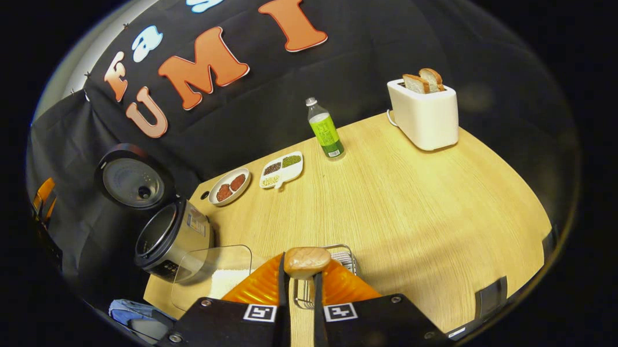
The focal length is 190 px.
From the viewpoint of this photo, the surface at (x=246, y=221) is 49 cm away.
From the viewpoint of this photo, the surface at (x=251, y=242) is 41 cm away.
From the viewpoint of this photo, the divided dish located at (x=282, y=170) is 61 cm away.
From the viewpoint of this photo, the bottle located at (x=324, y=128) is 47 cm away.
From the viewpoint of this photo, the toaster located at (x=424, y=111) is 31 cm away.
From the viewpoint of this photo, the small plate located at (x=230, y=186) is 70 cm away.
